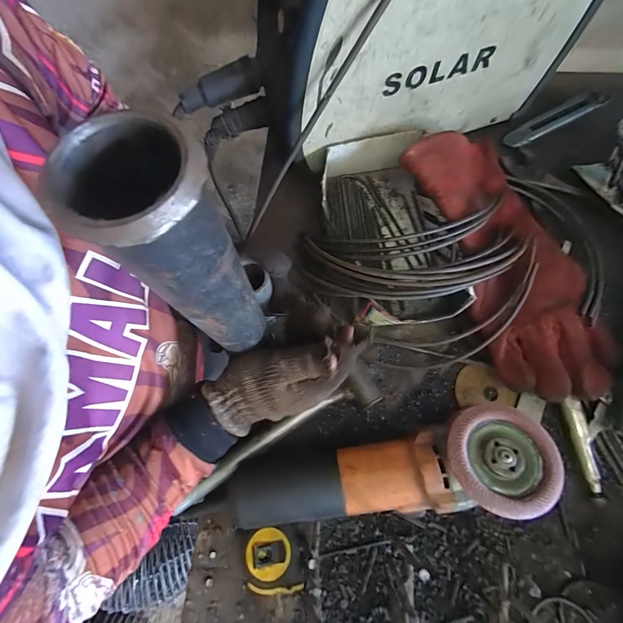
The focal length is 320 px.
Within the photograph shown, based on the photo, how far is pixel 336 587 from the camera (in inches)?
12.06

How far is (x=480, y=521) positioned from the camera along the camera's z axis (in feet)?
1.062

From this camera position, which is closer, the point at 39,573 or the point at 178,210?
the point at 178,210

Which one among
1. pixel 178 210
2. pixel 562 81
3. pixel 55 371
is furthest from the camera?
pixel 562 81

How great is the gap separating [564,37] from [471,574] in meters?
0.575

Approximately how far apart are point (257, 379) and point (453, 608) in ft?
0.945

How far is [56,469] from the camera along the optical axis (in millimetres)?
195

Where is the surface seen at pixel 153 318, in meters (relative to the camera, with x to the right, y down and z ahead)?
(-0.155, 0.007, 0.306)

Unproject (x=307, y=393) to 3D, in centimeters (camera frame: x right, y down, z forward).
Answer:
(-0.4, 7.4, 28.6)

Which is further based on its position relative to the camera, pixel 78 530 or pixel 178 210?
pixel 78 530

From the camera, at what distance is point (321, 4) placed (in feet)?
0.833

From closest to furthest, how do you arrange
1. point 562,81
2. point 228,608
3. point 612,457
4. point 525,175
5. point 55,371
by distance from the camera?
point 55,371 → point 228,608 → point 612,457 → point 525,175 → point 562,81

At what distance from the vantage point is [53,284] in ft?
0.529

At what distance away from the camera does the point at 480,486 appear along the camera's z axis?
246 mm

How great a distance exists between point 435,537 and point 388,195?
41.0 centimetres

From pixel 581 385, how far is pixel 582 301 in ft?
0.298

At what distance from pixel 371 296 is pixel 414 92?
0.243 m

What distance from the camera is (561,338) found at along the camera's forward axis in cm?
33.7

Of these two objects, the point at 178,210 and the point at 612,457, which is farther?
the point at 612,457

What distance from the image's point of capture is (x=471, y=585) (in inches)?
12.02

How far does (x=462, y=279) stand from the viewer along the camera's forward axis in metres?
0.317

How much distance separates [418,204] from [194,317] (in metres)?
0.357

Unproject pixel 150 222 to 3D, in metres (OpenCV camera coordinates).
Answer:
(-0.052, -0.028, 0.100)
